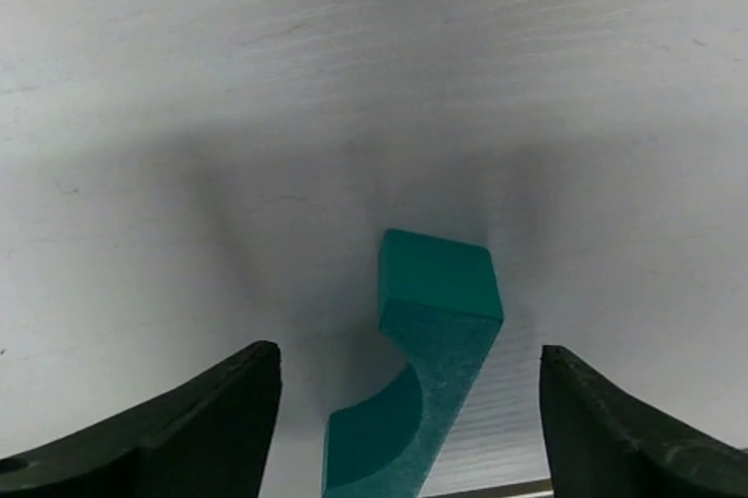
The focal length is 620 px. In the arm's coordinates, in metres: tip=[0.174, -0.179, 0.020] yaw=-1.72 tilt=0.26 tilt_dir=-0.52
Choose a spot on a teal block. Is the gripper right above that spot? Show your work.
Teal block: at (438, 298)
Where the gripper would land: (407, 357)
Error right in the image: about 0.007 m
Error up in the image: about 0.027 m
Image right, in the arm's axes = (cos(yaw), sin(yaw)) = (cos(-1.72), sin(-1.72)) = (-0.149, -0.989)
Image up, in the arm's axes = (-sin(yaw), cos(yaw)) = (0.989, -0.149)
Move = error right * image right + error up * image up = 0.007 * (-0.149, -0.989) + 0.027 * (0.989, -0.149) = (0.026, -0.011) m
Target = tip + move = (0.174, -0.179) + (0.026, -0.011) = (0.200, -0.190) m
Distance to move = sqrt(0.026^2 + (-0.011)^2) = 0.028 m
Lined up (within 0.02 m)? 0.028 >= 0.02, so no
